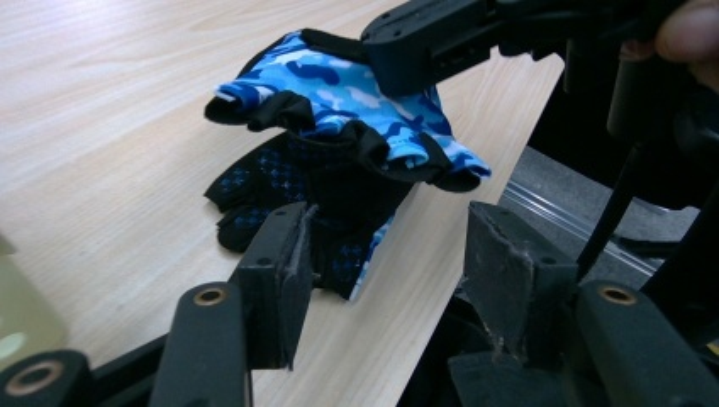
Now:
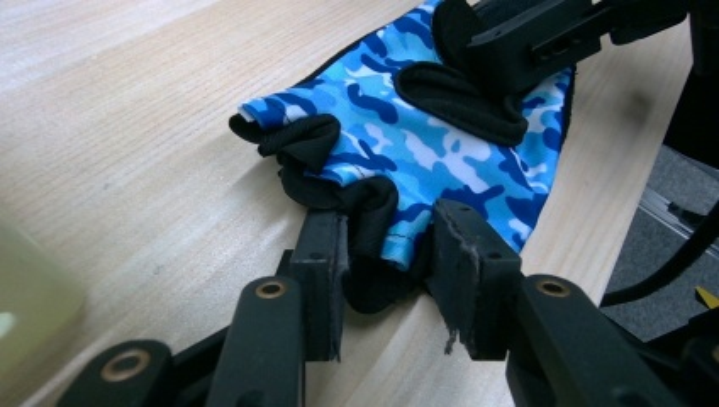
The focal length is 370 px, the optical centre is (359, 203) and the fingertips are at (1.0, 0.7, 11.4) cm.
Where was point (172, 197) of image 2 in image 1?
[130, 256]
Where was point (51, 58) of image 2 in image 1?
[41, 165]
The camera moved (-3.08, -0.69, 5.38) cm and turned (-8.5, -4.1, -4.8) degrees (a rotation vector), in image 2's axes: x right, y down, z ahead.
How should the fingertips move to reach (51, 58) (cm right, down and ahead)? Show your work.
In image 1: (41, 165)
Lens distortion: small, but the parallax is too slight for a reliable depth
Estimated depth ≈ 12.6 cm
Right of the camera = (x - centre x) * depth / focal length = (51 - 359) * 12.6 / 370 = -10.5 cm
Down from the camera = (y - centre y) * depth / focal length = (58 - 203) * 12.6 / 370 = -4.9 cm
From the fingertips = (right, down, depth) - fingertips = (-10.5, -4.9, 12.6) - (1.0, 0.7, 11.4) = (-11.5, -5.6, 1.2) cm
Between the fingers? no
